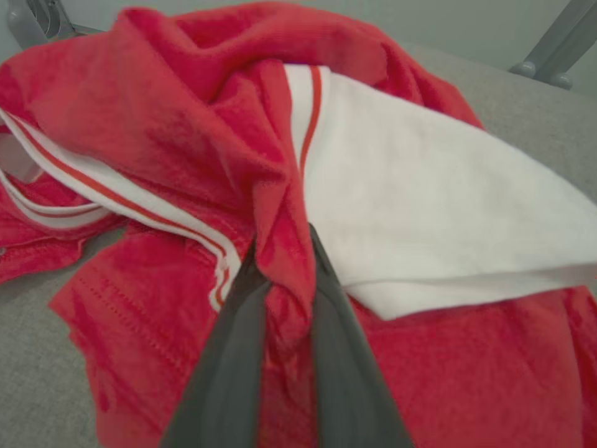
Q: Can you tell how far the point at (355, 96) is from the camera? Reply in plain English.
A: Looks like 123 mm.
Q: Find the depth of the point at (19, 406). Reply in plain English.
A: It's roughly 114 mm from the lens.
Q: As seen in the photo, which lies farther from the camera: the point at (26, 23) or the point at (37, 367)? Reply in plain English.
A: The point at (26, 23) is the farther one.
